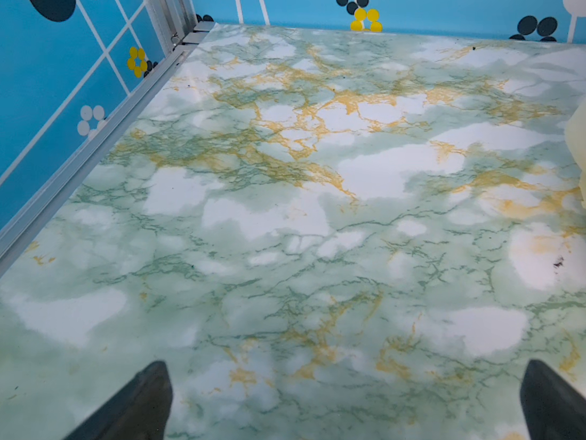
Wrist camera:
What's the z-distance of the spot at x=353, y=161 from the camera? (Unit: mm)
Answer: About 258 millimeters.
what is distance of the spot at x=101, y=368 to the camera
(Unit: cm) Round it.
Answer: It's 20 centimeters away.
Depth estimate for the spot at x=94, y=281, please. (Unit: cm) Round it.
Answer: Close to 23 centimeters.
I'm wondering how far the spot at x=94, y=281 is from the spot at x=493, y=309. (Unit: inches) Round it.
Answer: That's roughly 9 inches.
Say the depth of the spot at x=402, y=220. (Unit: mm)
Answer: Around 223 millimeters.
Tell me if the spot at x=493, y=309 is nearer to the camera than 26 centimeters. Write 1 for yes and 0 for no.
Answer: 1
